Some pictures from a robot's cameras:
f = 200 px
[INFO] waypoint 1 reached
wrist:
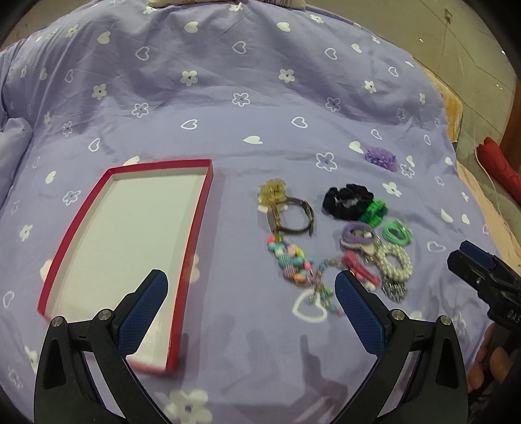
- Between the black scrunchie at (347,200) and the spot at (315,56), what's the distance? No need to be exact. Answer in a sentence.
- The straight-line distance between the black scrunchie at (347,200) and the spot at (315,56) is 0.41 metres.
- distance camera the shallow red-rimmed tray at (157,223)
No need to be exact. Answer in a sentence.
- Seen from the camera, the shallow red-rimmed tray at (157,223) lies at a depth of 0.25 metres.
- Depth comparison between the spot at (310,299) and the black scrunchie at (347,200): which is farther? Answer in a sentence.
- Comparing the spot at (310,299) with the black scrunchie at (347,200), the object at greater depth is the black scrunchie at (347,200).
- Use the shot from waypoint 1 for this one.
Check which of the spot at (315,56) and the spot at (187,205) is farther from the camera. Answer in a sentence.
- Comparing the spot at (315,56) with the spot at (187,205), the object at greater depth is the spot at (315,56).
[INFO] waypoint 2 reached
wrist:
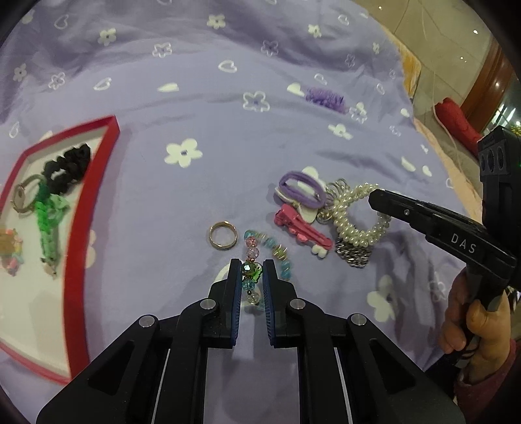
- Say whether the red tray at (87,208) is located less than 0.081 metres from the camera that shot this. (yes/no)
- no
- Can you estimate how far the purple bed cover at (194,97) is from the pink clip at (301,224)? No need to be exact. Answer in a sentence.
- In the real scene, the pink clip at (301,224) and the purple bed cover at (194,97) are separated by 0.23 metres, point to point.
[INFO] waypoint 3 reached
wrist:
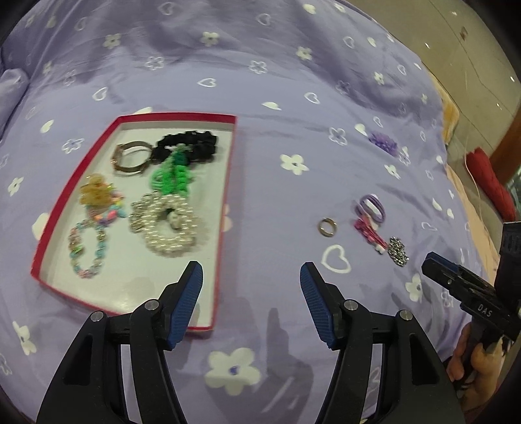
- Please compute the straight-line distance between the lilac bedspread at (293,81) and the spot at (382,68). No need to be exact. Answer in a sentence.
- The Euclidean distance from the lilac bedspread at (293,81) to the spot at (382,68) measures 0.32 metres.
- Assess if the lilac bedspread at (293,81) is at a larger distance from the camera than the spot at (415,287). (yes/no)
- yes
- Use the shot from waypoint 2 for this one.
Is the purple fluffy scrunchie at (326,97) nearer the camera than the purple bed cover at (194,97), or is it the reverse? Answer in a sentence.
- Between the purple bed cover at (194,97) and the purple fluffy scrunchie at (326,97), the nearer to the camera turns out to be the purple bed cover.
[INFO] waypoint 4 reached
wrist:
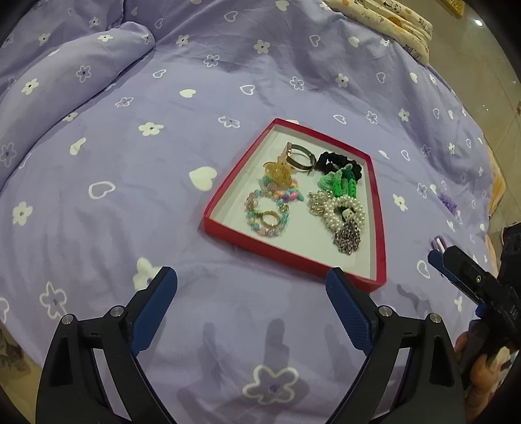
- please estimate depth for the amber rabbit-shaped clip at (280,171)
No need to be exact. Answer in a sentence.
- Relative to the camera, the amber rabbit-shaped clip at (280,171) sits at a depth of 0.26 metres.
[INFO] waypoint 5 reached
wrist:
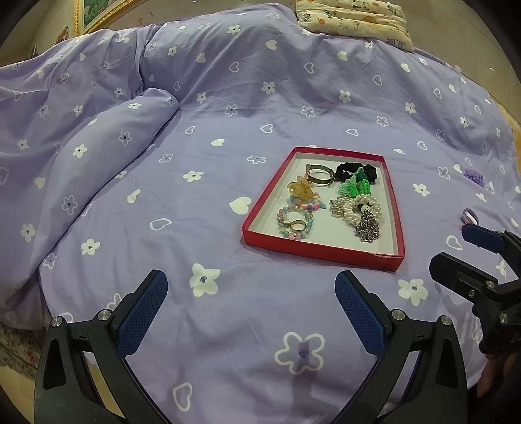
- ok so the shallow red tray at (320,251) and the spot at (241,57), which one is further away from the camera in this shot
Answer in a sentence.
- Of the shallow red tray at (320,251) and the spot at (241,57), the more remote from the camera is the spot at (241,57).
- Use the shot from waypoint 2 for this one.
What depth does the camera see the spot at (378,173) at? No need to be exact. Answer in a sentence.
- The spot at (378,173) appears at a camera distance of 0.25 metres.
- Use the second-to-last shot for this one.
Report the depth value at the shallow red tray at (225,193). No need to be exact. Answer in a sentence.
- In camera coordinates, the shallow red tray at (225,193) has a depth of 0.24 metres.
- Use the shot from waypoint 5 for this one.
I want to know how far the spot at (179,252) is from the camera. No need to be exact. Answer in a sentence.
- In camera coordinates, the spot at (179,252) has a depth of 0.26 metres.
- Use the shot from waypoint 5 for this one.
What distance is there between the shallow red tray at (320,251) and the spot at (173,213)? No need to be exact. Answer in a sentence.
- The straight-line distance between the shallow red tray at (320,251) and the spot at (173,213) is 0.24 metres.
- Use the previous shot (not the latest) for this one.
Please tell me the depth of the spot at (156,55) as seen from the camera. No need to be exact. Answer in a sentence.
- The depth of the spot at (156,55) is 0.41 metres.
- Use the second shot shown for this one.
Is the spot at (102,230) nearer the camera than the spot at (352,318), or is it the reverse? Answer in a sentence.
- Comparing the spot at (102,230) with the spot at (352,318), the nearer to the camera is the spot at (352,318).
